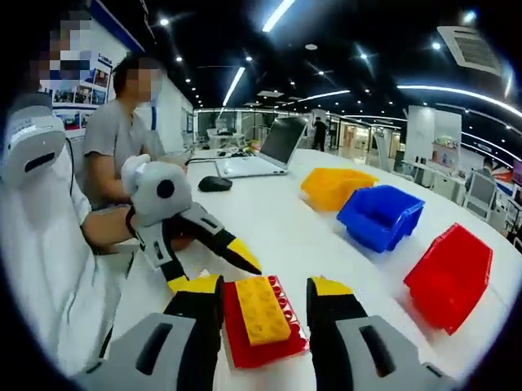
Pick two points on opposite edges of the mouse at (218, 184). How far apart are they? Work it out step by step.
Actual size ≈ 9.7 cm
Edges: (198, 184), (232, 184)
Size in pixels = 232 - 198 = 34 px
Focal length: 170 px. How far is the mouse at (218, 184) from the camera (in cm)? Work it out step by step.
Depth = focal length × actual size / size in pixels = 170 × 9.7 / 34 = 48.5 cm
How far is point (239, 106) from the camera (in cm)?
528.0
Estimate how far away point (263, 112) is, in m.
5.281
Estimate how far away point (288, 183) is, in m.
0.561
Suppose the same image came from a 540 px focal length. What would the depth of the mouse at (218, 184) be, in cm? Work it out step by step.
Depth = focal length × actual size / size in pixels = 540 × 9.7 / 34 = 154.1 cm
